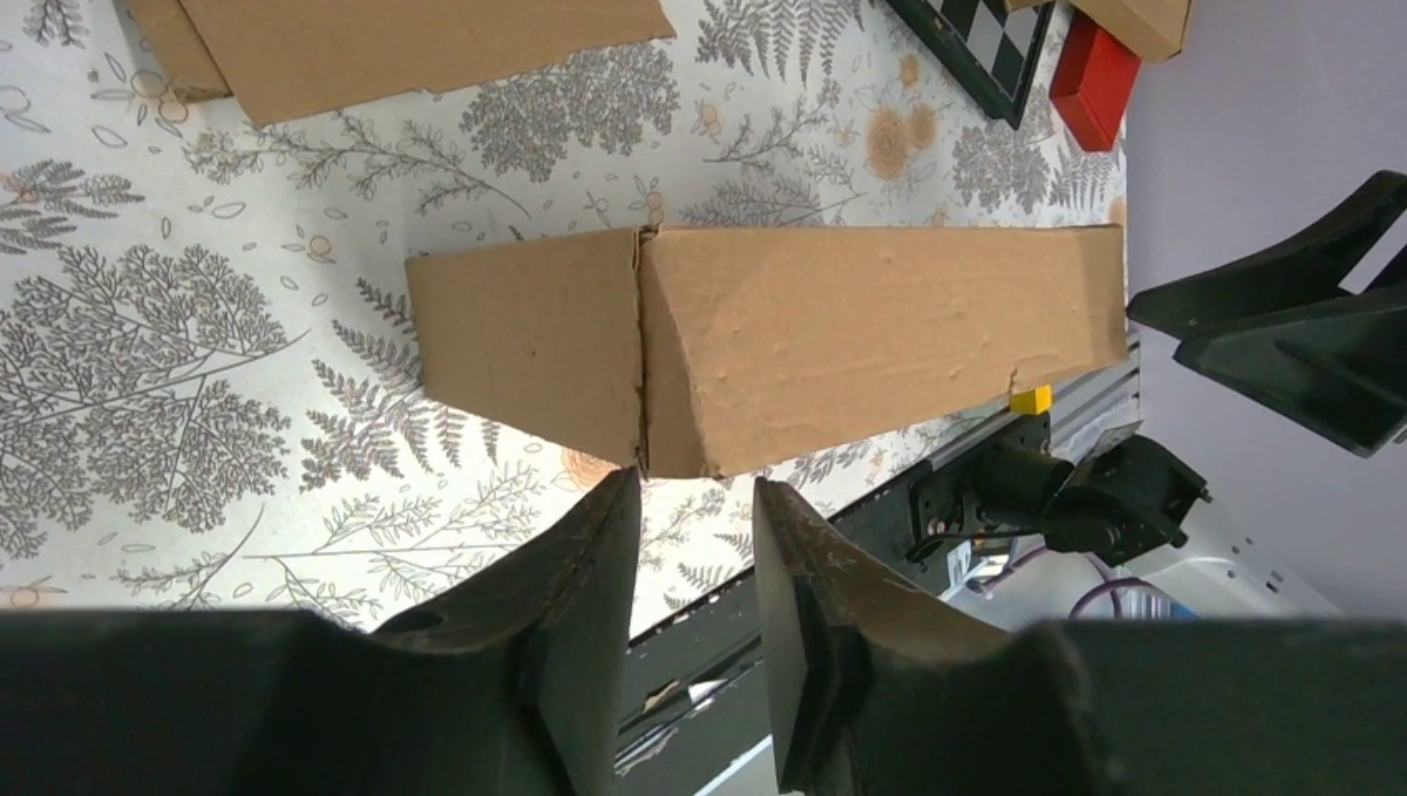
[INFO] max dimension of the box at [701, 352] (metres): 0.30
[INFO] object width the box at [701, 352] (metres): 0.06
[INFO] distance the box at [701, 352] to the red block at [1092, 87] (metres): 0.61
